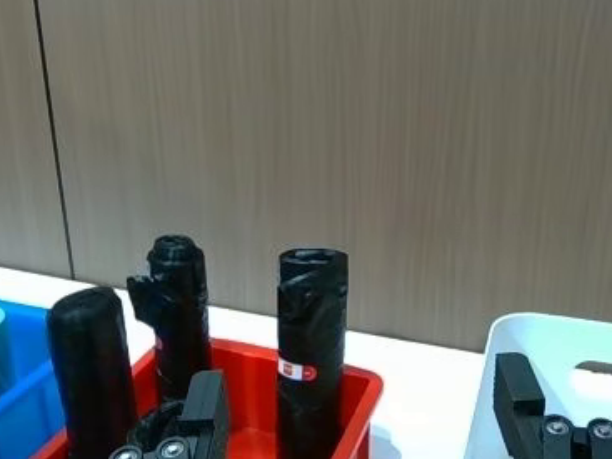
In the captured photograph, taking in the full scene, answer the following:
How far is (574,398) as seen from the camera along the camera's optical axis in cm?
46.2

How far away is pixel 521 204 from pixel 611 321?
0.132 m

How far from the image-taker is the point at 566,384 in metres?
0.462

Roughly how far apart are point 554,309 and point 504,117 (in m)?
0.181

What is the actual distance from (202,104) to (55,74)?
0.548 ft

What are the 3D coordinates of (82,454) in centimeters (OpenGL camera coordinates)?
(-12.7, -12.8, -39.4)

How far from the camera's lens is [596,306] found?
56.7 centimetres

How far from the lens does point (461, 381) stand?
58.6 centimetres

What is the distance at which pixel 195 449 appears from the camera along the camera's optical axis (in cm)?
14.6

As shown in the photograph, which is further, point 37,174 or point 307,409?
point 37,174

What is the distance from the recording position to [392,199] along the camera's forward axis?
59.7 centimetres

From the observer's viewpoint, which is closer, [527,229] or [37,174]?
[527,229]

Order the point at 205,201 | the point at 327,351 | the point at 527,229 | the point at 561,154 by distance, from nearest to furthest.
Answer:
1. the point at 327,351
2. the point at 561,154
3. the point at 527,229
4. the point at 205,201

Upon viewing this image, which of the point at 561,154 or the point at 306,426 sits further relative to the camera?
the point at 561,154

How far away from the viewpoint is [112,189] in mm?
701

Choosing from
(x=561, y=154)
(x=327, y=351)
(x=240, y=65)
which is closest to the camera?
(x=327, y=351)

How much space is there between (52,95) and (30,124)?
0.045 m

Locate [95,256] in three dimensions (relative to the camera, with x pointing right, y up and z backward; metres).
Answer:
(-0.231, -0.028, -0.742)

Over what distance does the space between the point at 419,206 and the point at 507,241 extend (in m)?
0.084

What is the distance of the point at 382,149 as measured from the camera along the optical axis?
22.94 inches

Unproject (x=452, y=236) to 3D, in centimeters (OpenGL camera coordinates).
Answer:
(13.3, -0.6, -59.0)

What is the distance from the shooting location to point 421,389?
0.577 meters
